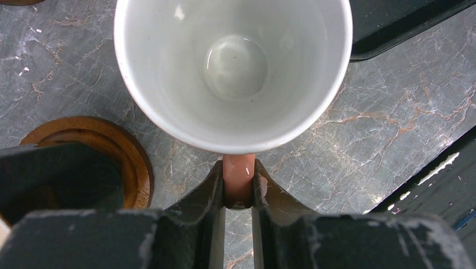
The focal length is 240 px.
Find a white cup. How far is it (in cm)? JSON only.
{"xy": [233, 64], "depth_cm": 17.1}
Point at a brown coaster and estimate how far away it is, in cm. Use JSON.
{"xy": [91, 131], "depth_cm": 18.9}
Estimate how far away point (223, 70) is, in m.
0.172
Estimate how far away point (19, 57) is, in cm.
18.7
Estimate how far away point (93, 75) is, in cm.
19.2
